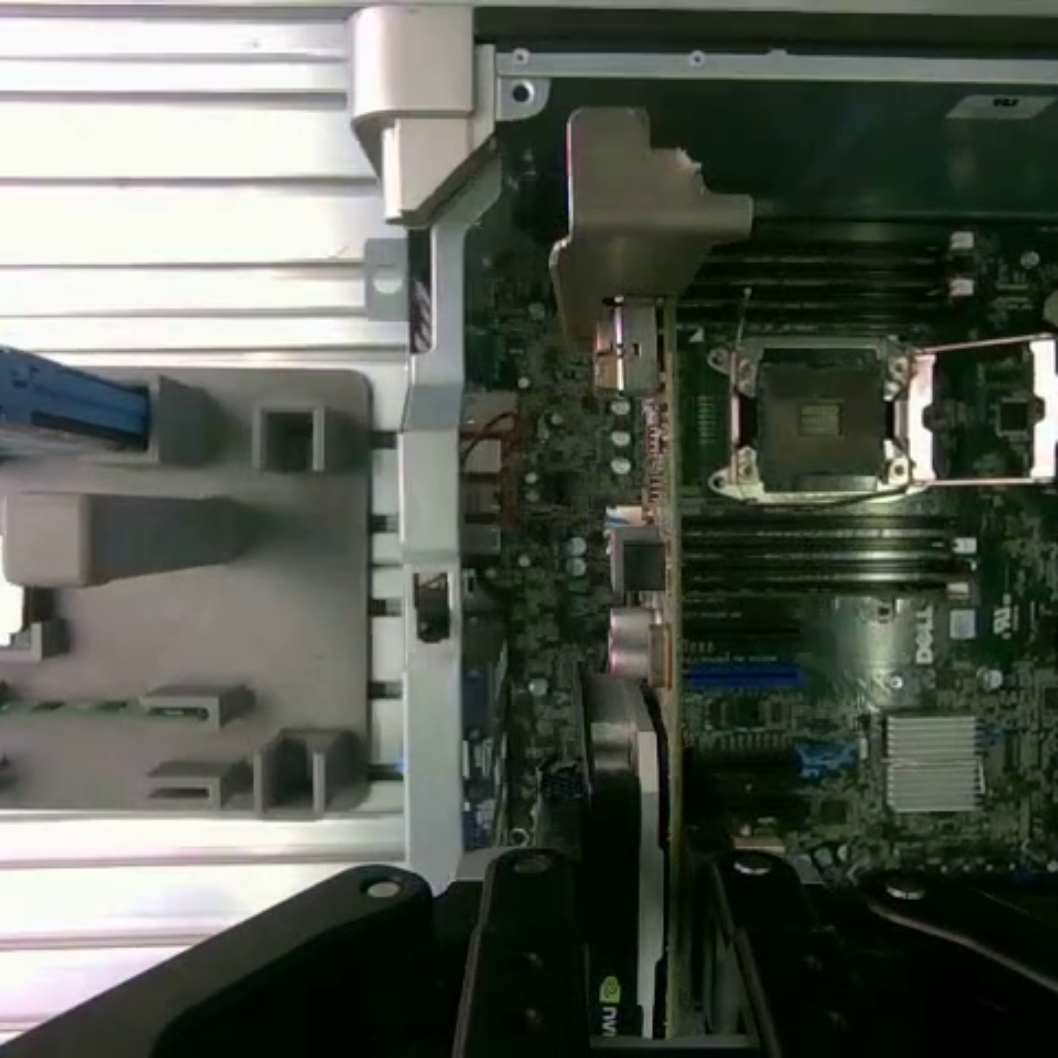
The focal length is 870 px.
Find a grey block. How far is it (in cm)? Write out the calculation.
Position in the image: (67, 538)
Endpoints: (122, 497), (122, 578)
Apparent size = 578 − 497 = 81 px
Real size ≈ 2.7 cm
Depth = focal length × real size / apparent size = 870 × 2.7 / 81 = 29.0 cm
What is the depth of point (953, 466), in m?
0.40
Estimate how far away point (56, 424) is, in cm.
30.6
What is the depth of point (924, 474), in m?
0.39
